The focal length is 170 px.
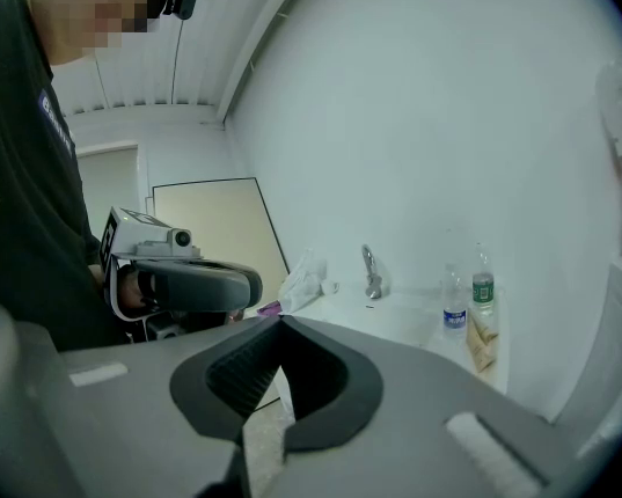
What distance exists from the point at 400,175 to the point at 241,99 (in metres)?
1.875

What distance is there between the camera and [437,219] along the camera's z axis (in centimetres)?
59.0

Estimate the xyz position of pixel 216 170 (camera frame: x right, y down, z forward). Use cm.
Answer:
(-101.9, -84.1, 159.8)

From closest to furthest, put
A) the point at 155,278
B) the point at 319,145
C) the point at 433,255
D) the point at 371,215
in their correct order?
the point at 155,278 → the point at 433,255 → the point at 371,215 → the point at 319,145

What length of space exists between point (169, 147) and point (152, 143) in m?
0.216

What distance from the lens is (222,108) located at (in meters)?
1.499

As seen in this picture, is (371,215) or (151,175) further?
(151,175)

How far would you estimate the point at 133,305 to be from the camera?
0.110m

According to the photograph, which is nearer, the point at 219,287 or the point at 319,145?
the point at 219,287

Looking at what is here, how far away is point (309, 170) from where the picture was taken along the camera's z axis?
1.008 metres

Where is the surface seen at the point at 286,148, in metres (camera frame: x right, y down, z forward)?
(-0.160, -0.710, 1.107)

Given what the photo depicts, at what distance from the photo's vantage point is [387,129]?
614 mm

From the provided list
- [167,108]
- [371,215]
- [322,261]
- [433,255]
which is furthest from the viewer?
[167,108]

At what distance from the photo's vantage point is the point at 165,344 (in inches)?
2.27

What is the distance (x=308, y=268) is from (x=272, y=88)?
1.407 meters

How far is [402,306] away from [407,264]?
0.176m

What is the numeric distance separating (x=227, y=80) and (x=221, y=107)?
0.321 meters

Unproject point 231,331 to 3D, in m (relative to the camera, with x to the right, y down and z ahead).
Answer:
(-0.040, 0.044, 0.081)

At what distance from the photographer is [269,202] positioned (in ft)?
4.745

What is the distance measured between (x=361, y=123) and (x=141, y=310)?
0.943 m

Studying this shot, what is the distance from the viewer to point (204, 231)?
1.181 m

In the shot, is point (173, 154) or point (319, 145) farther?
point (173, 154)

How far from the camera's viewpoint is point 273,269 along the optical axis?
1431mm
